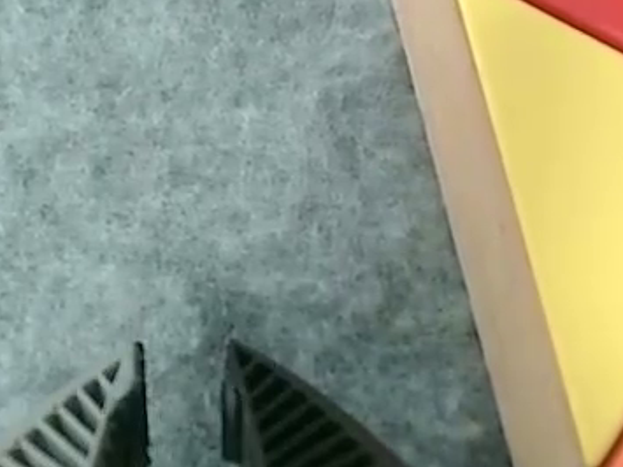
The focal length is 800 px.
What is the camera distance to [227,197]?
135mm

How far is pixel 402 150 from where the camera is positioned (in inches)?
5.42

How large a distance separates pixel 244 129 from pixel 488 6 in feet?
0.145

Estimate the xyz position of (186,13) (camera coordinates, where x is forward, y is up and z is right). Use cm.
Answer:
(13.9, 3.8, -2.2)

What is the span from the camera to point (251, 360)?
0.130 meters

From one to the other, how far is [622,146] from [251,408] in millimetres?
72

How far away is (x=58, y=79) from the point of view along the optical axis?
0.446 feet

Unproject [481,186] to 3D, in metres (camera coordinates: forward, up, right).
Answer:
(0.133, 0.007, 0.027)

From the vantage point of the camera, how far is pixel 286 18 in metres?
0.140

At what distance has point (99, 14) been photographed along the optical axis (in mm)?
138

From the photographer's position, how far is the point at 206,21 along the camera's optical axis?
139mm

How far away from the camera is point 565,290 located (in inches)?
5.12

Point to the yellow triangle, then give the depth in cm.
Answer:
[601,204], 13.3 cm

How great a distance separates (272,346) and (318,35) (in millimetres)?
54
